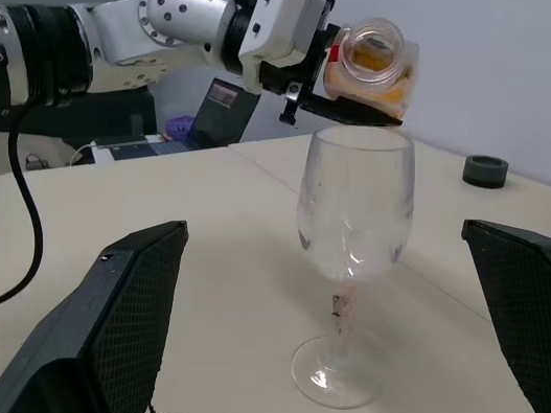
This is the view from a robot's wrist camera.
In camera coordinates, the spot at pixel (393, 373) has a depth of thirty centimetres.
The drink at (368, 61) is at a depth of twenty-six centimetres.
The camera depth at the spot at pixel (343, 112) is twenty-eight centimetres.
Seen from the camera, the spot at pixel (123, 274) lies at a depth of seven centimetres.
The distance from the camera to the spot at pixel (230, 361) is thirty-one centimetres.
Of the pair the spot at pixel (330, 189) and the spot at pixel (536, 282), the one farther out is the spot at pixel (330, 189).
The z-distance from the camera to the spot at pixel (73, 308) is six centimetres.
The spot at pixel (230, 361) lies at a distance from the drink at (368, 61) of about twenty-three centimetres.
